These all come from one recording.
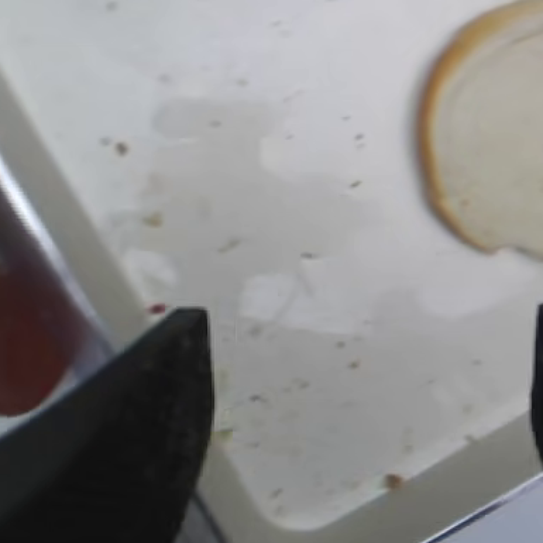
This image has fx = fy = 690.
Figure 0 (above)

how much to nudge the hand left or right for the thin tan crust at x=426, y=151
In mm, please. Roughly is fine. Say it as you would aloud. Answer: twenty millimetres right
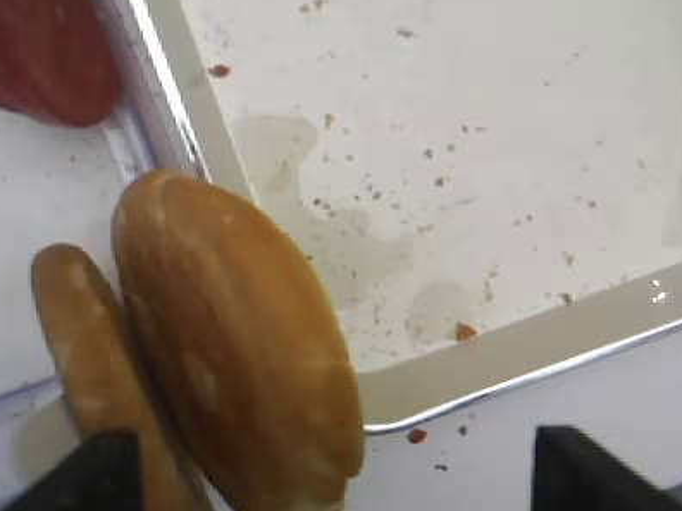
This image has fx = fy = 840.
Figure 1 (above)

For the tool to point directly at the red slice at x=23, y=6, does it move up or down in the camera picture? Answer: up
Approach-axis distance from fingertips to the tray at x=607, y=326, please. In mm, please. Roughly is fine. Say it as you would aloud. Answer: one hundred nineteen millimetres
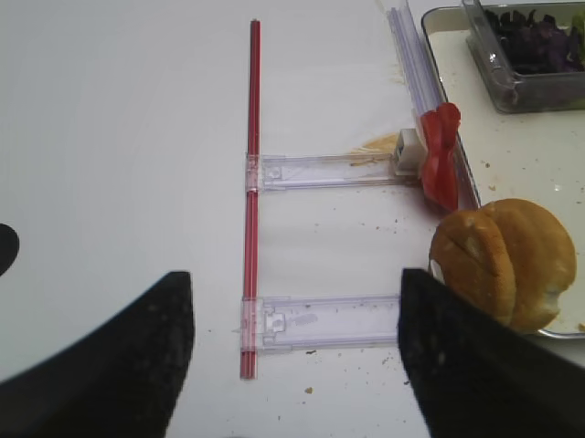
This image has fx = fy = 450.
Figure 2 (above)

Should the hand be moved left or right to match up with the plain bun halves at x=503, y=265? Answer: right
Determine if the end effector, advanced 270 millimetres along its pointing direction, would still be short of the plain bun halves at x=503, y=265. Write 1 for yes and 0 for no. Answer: 0
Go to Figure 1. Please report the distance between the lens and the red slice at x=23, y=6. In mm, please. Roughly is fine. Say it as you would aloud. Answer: one hundred eighty-four millimetres
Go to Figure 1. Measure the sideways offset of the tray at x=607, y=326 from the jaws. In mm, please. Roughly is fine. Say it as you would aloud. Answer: seventy-nine millimetres right
